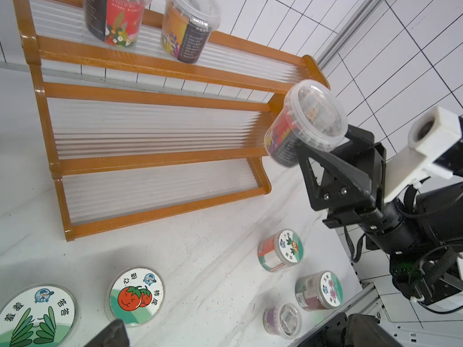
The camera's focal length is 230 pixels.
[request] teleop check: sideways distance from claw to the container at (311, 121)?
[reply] 8.0 centimeters to the right.
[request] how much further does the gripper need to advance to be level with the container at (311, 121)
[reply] 18.7 centimeters.
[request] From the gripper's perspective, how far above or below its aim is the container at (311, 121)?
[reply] 4.7 centimeters up.
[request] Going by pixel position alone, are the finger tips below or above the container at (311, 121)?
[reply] Below.
